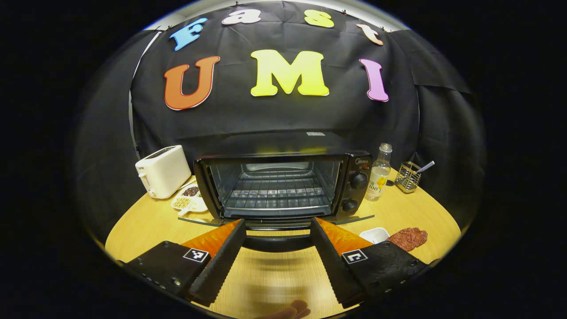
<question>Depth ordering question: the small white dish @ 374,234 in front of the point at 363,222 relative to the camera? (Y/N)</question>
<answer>Y.</answer>
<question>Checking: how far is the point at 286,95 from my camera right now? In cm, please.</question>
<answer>51.5 centimetres.</answer>
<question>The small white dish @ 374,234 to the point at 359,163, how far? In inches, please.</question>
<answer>6.8 inches.</answer>
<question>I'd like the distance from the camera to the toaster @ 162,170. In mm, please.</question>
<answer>337 millimetres.</answer>
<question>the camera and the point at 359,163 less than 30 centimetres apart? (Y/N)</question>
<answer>Y.</answer>
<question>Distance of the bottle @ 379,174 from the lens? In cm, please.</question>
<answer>30.3 centimetres.</answer>
